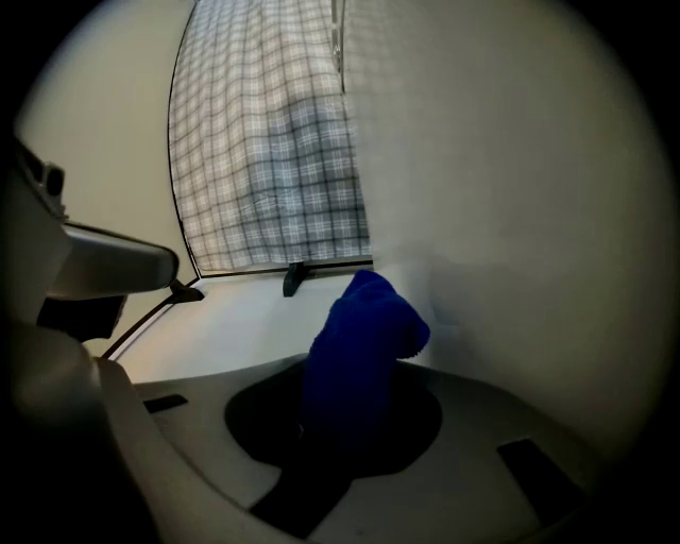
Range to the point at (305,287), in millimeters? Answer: 410 mm
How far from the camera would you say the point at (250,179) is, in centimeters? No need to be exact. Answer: 36 cm
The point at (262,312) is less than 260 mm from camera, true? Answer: no
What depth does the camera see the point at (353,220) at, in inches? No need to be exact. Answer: 16 in
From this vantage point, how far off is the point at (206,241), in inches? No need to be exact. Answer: 18 in
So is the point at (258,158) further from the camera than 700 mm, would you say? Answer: no
